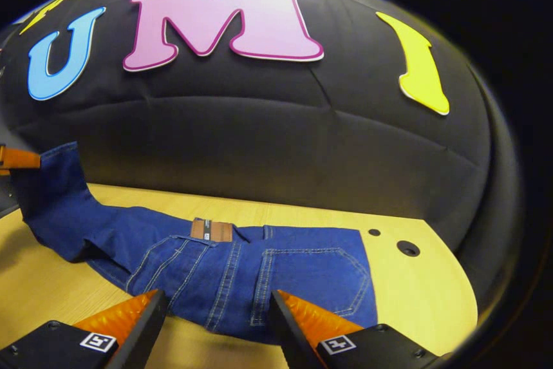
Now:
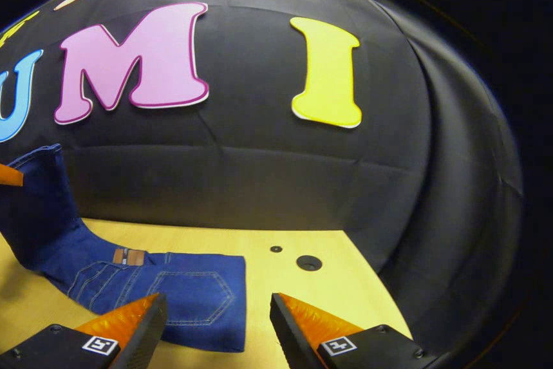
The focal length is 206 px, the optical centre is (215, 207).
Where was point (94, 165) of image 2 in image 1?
[171, 119]
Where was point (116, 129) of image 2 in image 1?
[208, 77]
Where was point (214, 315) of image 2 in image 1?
[354, 304]
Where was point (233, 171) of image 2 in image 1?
[343, 140]
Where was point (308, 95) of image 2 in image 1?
[410, 77]
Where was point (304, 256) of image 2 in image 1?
[402, 241]
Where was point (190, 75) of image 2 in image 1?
[302, 33]
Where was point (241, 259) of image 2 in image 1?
[357, 234]
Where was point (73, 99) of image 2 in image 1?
[152, 45]
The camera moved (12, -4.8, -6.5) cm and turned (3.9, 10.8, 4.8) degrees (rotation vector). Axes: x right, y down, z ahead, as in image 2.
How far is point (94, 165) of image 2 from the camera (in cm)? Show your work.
In image 1: (171, 119)
Lens distortion: too large to triangulate
Depth ~ 42.6 cm
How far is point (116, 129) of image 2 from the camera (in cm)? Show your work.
In image 1: (208, 77)
Lens distortion: too large to triangulate
Depth ~ 36.8 cm
